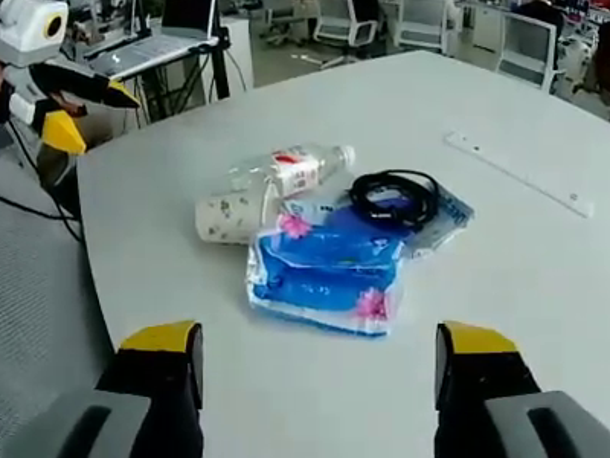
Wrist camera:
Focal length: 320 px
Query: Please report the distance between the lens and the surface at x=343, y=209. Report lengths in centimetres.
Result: The surface at x=343, y=209 sits about 38.7 cm away.
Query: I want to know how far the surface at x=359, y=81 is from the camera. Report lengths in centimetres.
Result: It's about 75.3 cm away.
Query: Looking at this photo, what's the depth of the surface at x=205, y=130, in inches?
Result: Roughly 22.8 in.
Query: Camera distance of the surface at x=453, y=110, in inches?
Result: Looks like 24.1 in.
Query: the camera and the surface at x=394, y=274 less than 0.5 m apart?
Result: yes
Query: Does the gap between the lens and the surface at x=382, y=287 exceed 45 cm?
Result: no
